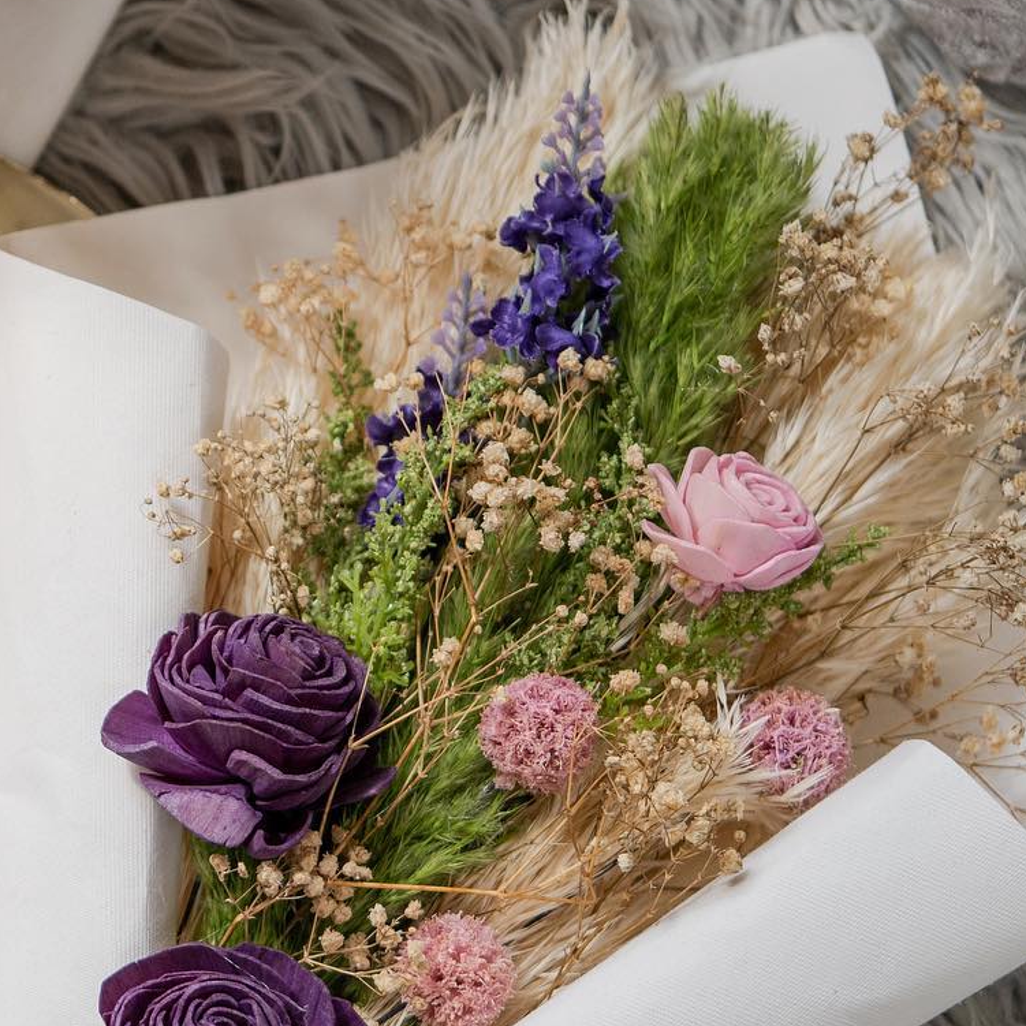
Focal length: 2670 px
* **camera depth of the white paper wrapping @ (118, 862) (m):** 0.545
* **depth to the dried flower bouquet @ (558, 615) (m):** 0.527
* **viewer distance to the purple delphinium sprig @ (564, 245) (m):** 0.540
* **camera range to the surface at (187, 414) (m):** 0.553
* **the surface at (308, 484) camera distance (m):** 0.535
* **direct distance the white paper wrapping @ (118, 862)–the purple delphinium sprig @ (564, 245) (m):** 0.155
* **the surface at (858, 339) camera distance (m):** 0.549
